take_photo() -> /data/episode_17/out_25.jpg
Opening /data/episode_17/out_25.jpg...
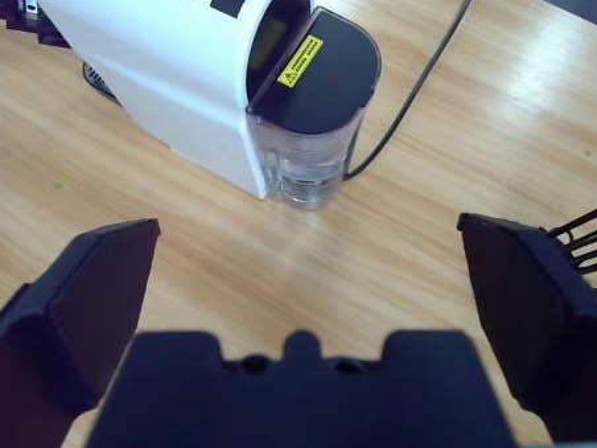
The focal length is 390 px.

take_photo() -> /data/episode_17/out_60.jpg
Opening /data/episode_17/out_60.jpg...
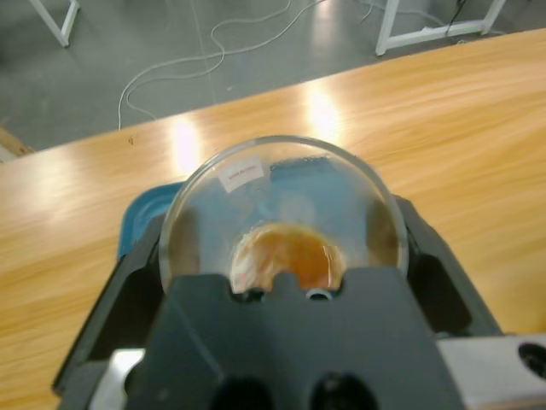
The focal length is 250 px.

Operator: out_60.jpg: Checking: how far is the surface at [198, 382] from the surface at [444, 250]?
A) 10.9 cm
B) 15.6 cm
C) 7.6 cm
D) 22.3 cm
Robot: C
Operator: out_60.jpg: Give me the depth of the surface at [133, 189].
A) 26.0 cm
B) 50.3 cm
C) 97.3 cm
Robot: A
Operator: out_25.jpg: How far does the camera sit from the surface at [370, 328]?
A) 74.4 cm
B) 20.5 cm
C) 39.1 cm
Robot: C
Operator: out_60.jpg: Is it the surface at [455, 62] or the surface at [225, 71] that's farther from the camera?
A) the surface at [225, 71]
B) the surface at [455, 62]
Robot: A
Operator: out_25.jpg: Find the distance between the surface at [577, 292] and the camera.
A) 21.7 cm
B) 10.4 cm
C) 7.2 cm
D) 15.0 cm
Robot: C
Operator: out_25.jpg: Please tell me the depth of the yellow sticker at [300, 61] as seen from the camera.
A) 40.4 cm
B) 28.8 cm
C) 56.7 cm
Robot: B
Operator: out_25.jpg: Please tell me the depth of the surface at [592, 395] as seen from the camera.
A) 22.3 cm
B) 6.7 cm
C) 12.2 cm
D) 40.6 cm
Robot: B
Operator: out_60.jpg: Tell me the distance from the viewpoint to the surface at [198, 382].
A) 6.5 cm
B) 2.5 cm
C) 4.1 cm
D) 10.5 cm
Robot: C
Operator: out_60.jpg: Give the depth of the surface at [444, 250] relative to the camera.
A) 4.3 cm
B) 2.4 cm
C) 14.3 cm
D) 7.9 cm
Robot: D
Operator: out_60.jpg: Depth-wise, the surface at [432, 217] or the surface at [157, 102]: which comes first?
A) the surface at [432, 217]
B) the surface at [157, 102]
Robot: A
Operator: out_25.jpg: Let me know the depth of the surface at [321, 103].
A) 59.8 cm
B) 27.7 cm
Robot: B
